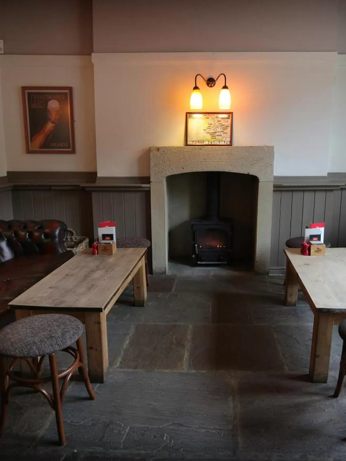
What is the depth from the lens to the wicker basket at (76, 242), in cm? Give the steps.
Edge pixels: (67, 232), (88, 244)
Physical span across the view ~ 29.6 cm
Span in the image = sqrt((88 - 67)**2 + (244 - 232)**2) = 24 px
Focal length ~ 380 px
Distance from the camera = focal length * physical span / span in the image = 380 * 29.6 / 24 = 468.7 cm
